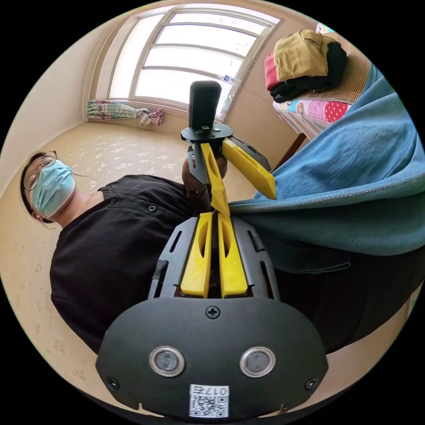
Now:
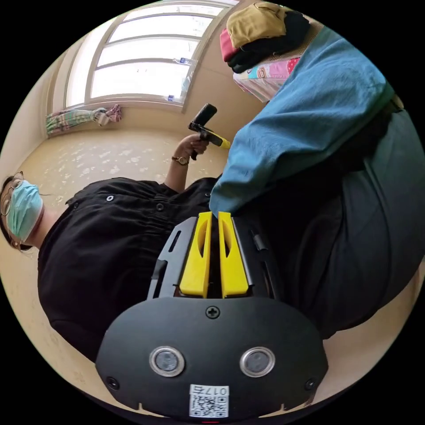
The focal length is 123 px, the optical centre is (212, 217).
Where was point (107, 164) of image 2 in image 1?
[145, 164]
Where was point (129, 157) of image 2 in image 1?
[166, 163]
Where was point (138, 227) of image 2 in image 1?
hidden
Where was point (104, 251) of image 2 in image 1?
[150, 252]
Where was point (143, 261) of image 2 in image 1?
hidden
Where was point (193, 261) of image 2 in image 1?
moved
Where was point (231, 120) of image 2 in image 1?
[265, 143]
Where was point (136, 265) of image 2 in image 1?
hidden
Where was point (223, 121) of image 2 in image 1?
[257, 144]
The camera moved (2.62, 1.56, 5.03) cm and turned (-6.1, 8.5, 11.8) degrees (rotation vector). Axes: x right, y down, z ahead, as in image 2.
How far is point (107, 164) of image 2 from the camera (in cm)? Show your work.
Match in image 1: (145, 164)
Lens distortion: too large to triangulate
Estimated depth ≈ 64.1 cm
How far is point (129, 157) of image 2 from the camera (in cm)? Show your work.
Match in image 1: (166, 163)
Lens distortion: too large to triangulate
Estimated depth ≈ 75.0 cm
